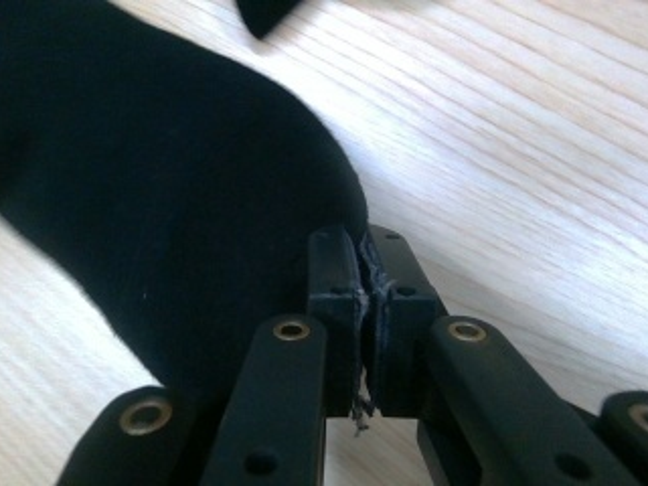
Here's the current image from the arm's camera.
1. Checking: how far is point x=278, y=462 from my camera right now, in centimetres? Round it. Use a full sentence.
The distance between the lens and point x=278, y=462 is 5 centimetres.
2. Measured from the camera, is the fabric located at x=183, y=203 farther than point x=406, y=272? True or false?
true
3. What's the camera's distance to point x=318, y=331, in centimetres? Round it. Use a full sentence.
Measured from the camera, point x=318, y=331 is 7 centimetres away.
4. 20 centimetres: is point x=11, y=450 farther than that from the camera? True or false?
false
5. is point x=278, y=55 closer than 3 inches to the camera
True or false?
false
